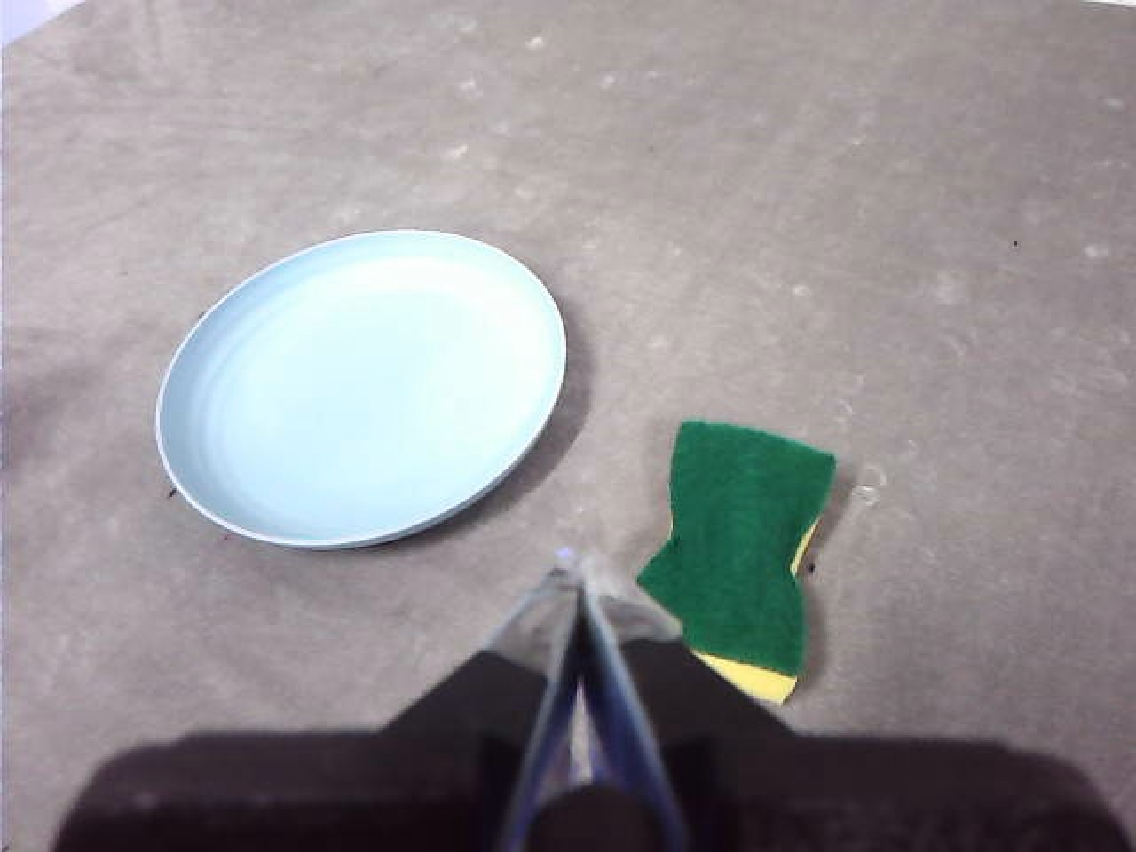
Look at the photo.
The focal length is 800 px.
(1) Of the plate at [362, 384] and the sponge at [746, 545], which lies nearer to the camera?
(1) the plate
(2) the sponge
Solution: 2
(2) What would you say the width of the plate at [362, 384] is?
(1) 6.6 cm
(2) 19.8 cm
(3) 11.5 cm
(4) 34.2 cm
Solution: 2
